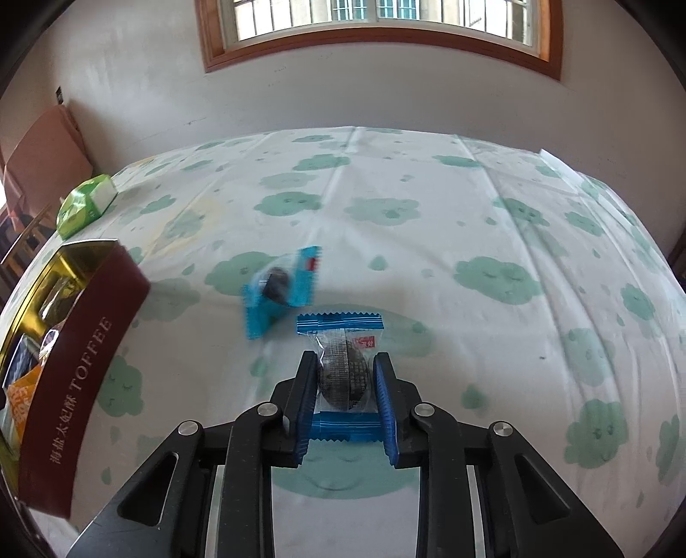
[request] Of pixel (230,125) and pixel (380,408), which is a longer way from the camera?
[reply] pixel (230,125)
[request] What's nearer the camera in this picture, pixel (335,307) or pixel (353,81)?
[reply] pixel (335,307)
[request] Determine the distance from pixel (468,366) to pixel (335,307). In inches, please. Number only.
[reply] 3.3
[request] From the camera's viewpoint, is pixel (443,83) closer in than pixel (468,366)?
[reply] no
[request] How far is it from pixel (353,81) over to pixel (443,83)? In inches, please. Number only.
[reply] 13.9
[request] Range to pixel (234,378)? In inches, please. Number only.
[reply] 5.1
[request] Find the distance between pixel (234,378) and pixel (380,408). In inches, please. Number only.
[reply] 3.2
